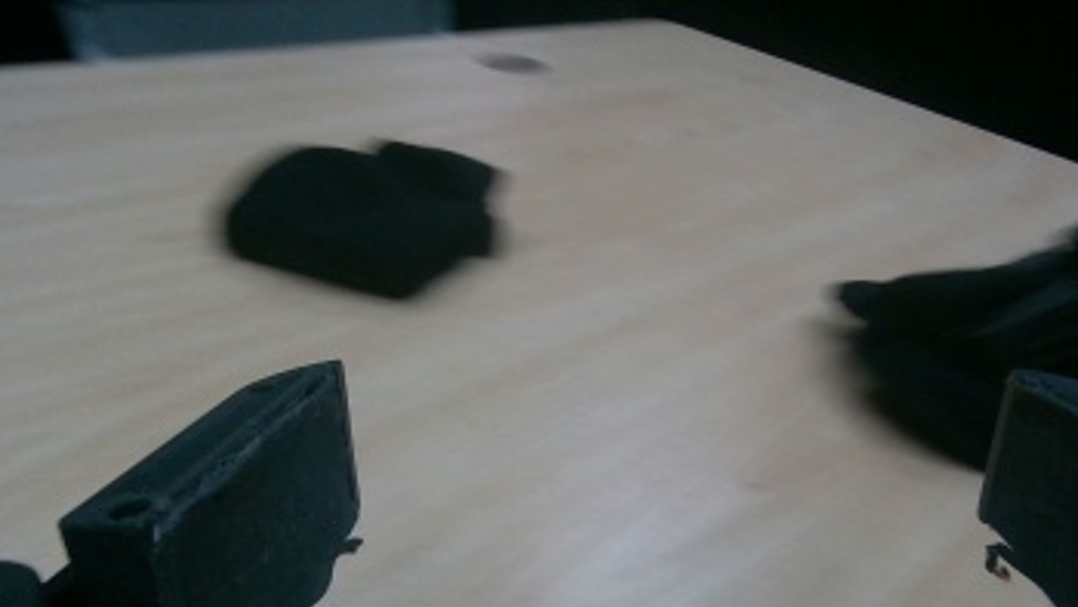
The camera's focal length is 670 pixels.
Can you estimate how long the black cloth located at [358, 220] is? Give it in cm. Return JSON.
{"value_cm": 9.9}

